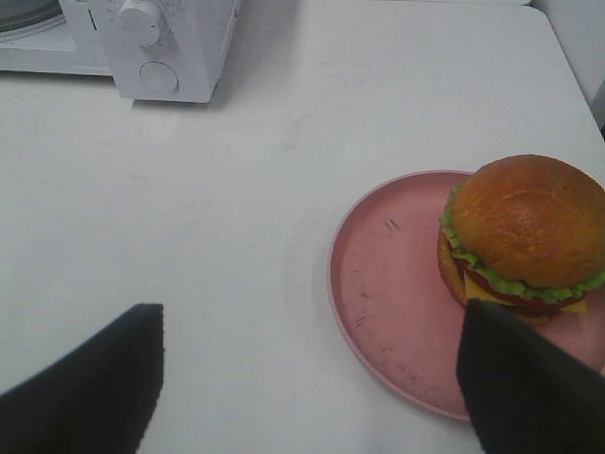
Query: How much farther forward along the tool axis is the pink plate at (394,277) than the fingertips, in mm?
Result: 248mm
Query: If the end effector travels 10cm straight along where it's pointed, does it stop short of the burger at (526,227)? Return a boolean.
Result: True
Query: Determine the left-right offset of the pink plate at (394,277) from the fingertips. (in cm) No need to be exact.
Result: 7cm right
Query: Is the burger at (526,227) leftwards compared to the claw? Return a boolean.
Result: False
